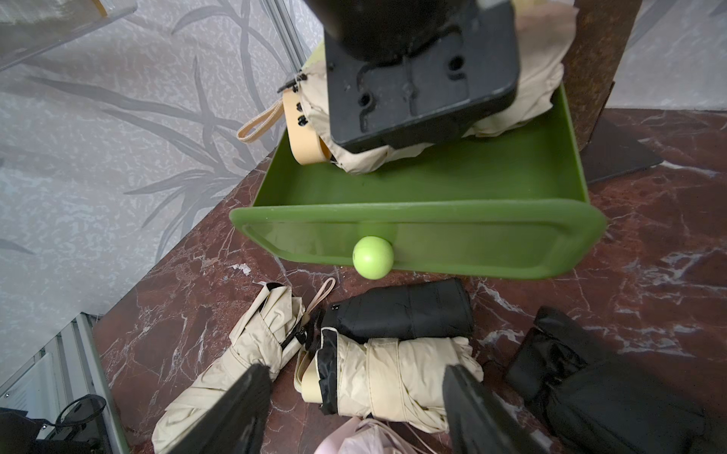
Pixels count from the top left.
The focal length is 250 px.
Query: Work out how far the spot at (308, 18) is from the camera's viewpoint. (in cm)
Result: 61.3 cm
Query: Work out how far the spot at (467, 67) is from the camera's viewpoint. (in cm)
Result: 8.2 cm
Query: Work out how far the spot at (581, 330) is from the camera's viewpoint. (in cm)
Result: 20.0 cm
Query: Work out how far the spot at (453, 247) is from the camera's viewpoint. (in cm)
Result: 13.5 cm
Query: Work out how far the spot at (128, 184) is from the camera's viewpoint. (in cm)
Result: 51.6 cm
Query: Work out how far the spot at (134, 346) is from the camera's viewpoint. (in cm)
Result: 41.0 cm
